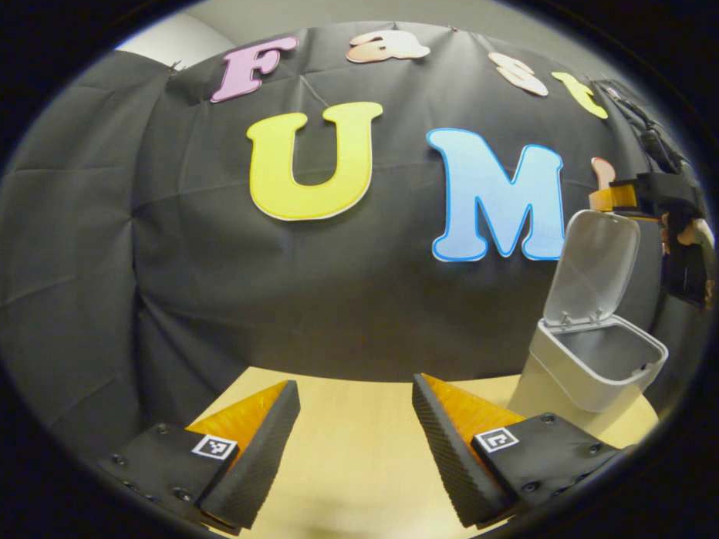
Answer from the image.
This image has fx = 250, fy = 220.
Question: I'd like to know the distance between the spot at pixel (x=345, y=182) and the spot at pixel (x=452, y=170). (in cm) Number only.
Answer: 24.4

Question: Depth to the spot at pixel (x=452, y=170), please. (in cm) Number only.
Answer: 48.2

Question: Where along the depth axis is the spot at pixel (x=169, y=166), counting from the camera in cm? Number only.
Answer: 55.3

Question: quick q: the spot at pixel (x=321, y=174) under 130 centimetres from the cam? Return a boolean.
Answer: true

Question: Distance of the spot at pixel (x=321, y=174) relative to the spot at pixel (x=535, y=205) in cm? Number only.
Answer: 51.8

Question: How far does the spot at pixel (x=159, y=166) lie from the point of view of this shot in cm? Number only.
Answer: 55.6

